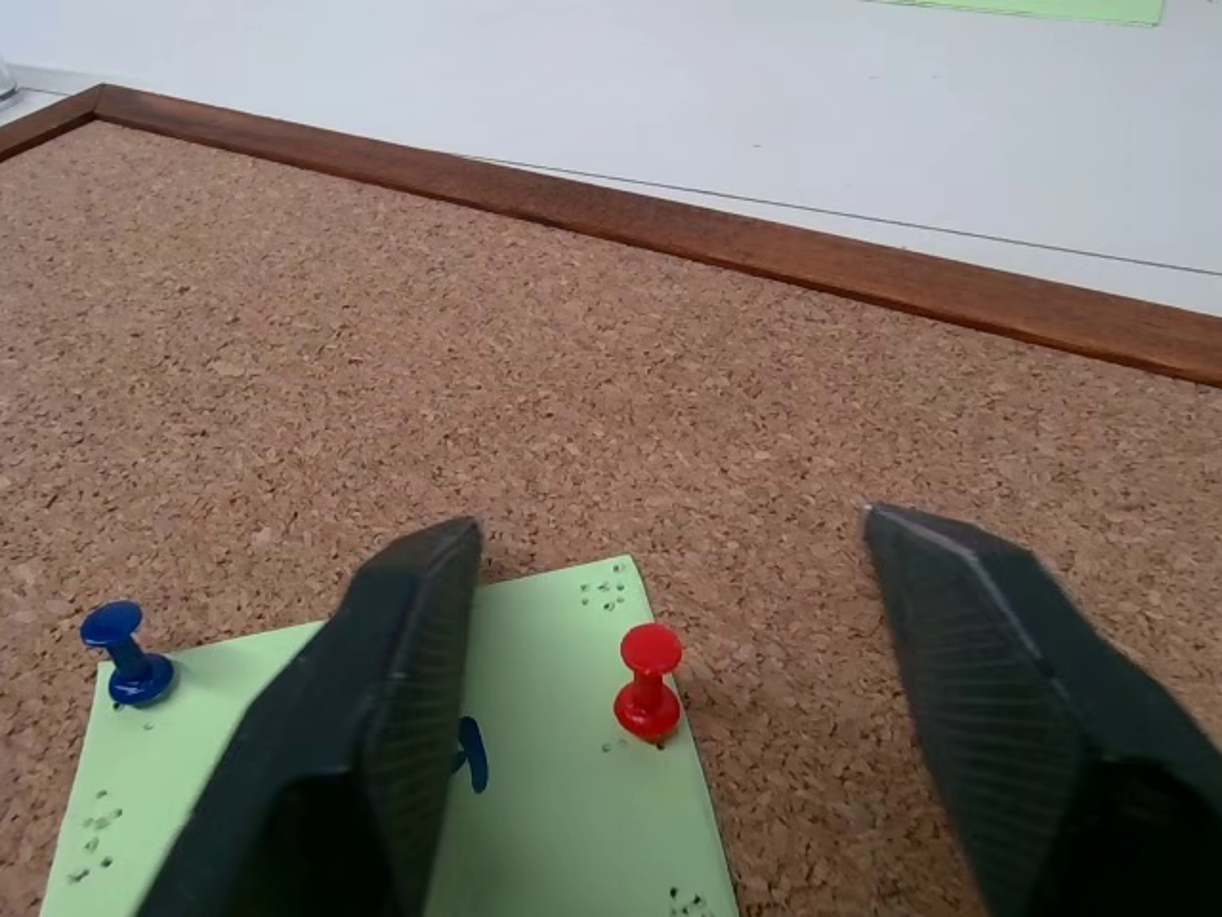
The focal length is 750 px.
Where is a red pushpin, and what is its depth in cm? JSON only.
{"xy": [646, 705], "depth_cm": 8.8}
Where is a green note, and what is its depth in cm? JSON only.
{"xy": [592, 822], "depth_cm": 8.4}
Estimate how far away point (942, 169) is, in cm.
20.3
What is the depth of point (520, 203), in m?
0.179
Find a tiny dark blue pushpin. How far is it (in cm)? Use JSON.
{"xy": [142, 679], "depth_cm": 9.6}
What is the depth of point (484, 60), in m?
0.279
